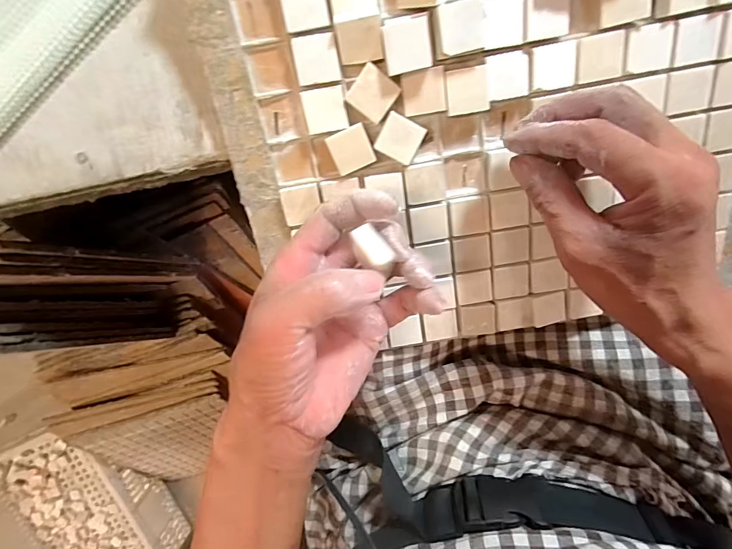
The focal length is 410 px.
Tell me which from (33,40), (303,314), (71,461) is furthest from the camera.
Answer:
(71,461)

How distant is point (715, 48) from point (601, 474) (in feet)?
0.946

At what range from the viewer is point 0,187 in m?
0.279

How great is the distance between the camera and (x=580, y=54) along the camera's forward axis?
0.793ft

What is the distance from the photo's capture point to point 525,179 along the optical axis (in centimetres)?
22.6

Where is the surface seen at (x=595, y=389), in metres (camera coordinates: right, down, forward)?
(0.185, 0.092, 0.326)

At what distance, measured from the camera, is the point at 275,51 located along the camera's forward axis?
245 millimetres

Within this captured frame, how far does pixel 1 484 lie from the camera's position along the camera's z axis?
1.015 m

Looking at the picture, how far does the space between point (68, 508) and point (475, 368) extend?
121.2cm

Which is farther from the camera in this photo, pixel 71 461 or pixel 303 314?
pixel 71 461

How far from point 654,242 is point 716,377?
0.263 ft

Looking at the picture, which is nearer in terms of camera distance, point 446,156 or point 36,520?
point 446,156

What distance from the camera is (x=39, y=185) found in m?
0.279

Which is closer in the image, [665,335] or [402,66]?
[665,335]

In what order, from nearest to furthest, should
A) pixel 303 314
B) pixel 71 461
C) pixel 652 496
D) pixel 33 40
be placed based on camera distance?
pixel 303 314 → pixel 33 40 → pixel 652 496 → pixel 71 461

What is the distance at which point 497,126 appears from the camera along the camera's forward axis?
26.5 centimetres

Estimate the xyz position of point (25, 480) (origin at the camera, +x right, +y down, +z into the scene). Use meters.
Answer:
(-0.867, 0.524, 1.032)

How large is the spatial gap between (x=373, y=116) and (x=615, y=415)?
0.293 metres

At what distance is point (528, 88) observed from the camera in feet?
0.815

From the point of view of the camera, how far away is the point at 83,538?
1049 mm

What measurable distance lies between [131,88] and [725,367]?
1.235 feet

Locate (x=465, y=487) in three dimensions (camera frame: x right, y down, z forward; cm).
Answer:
(7.1, 15.3, 29.1)

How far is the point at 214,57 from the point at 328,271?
15.2 cm
